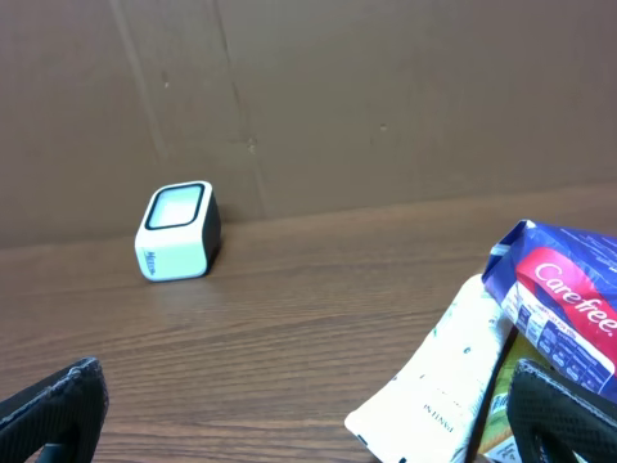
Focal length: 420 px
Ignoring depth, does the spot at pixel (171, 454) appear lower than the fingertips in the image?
yes
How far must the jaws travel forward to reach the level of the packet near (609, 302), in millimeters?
99
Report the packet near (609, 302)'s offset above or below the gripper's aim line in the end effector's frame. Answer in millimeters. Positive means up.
-46
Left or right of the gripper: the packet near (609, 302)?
right
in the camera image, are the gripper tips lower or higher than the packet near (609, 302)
lower
